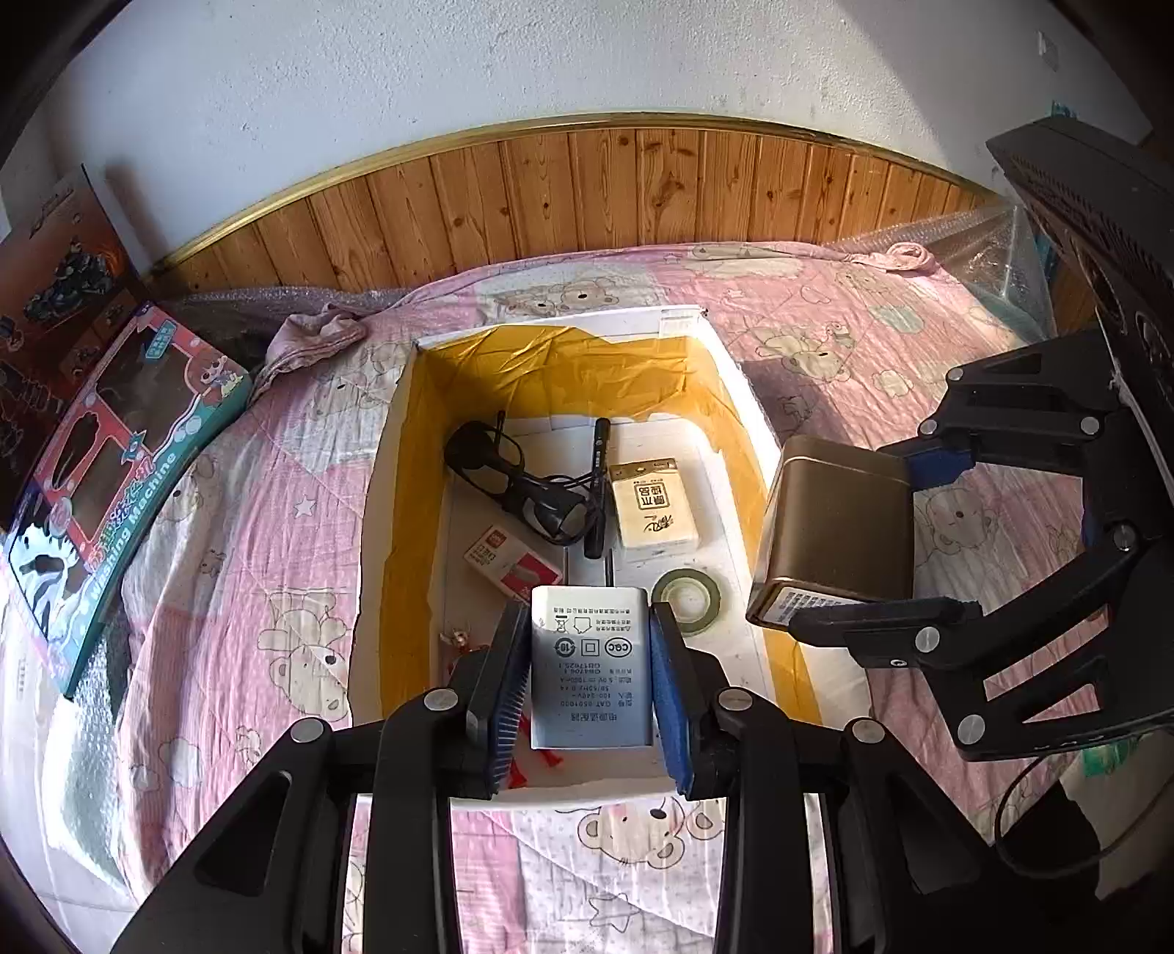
[request] To push the tin near (837, 535) off the farther of the photo's left and right edges, which side of it do I poke, left or right?
(A) left
(B) right
[reply] (B) right
[request] If the white plug-in charger and the red-and-white pack were lined up directly in front of the lens without changing how far each is from it, which would be at least partly hidden, the red-and-white pack or the white plug-in charger?
(A) the white plug-in charger
(B) the red-and-white pack
[reply] (B) the red-and-white pack
